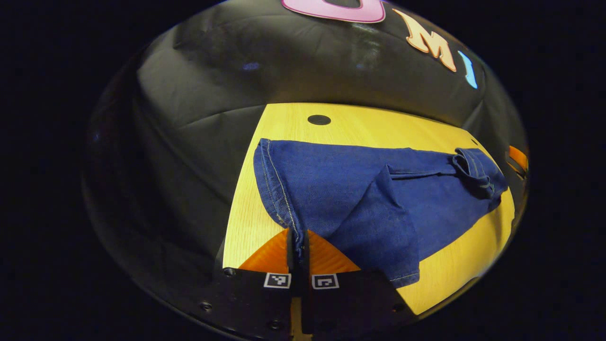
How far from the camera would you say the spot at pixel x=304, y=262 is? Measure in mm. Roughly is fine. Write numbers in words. Eighty-six millimetres.
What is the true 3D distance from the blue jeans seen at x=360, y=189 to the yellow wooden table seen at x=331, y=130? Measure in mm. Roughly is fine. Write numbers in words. One hundred eighty millimetres.
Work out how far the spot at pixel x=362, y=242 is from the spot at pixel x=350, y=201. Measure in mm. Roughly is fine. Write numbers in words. Fifty-two millimetres.
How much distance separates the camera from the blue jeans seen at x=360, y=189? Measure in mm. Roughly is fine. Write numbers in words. One hundred sixty-four millimetres.
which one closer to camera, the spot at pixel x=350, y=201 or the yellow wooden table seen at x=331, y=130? The spot at pixel x=350, y=201.
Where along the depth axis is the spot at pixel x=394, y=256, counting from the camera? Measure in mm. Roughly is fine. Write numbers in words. One hundred one millimetres.
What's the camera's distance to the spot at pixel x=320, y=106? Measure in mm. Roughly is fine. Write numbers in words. Four hundred seven millimetres.
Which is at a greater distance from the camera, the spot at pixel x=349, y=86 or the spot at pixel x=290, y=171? The spot at pixel x=349, y=86.
